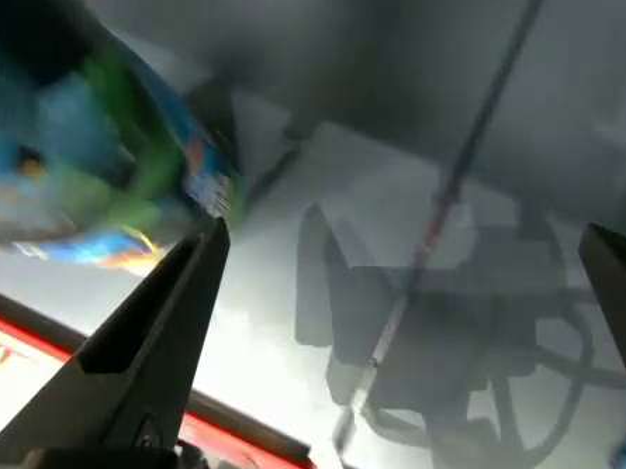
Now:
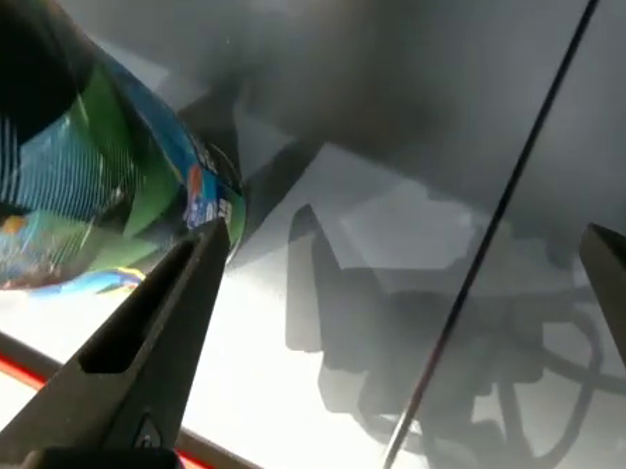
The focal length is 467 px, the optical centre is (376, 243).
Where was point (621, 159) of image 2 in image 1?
[578, 120]
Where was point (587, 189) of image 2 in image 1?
[546, 148]
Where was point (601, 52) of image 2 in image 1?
[559, 20]
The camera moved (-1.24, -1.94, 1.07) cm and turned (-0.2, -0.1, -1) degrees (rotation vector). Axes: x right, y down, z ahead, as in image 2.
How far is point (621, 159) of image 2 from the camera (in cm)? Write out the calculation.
Match in image 1: (578, 120)
Lens distortion: small
Corrected for the turn = (578, 120) rotated by (0.2, 0.1, 1) degrees = (581, 122)
Parallax in x = 581 - 621 = -40 px
Pixels from centre = 581 - 376 = 205 px
Depth = (focal length * move right - pixels from centre * move ahead) / parallax = (467 * (-1.24) - 205 * 1.07) / (-40) = (-579.08 - 219.35) / (-40) = -798.43 / (-40) = 20.0 cm
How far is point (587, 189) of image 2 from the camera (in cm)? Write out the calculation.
Match in image 1: (546, 148)
Lens distortion: small
Corrected for the turn = (546, 148) rotated by (0.2, 0.1, 1) degrees = (549, 149)
Parallax in y = 149 - 189 = -40 px
Pixels from centre = 149 - 243 = -94 px
Depth = (focal length * move down - pixels from centre * move ahead) / parallax = (467 * (-1.94) - (-94) * 1.07) / (-40) = (-905.98 - (-100.58)) / (-40) = -805.4 / (-40) = 20.1 cm
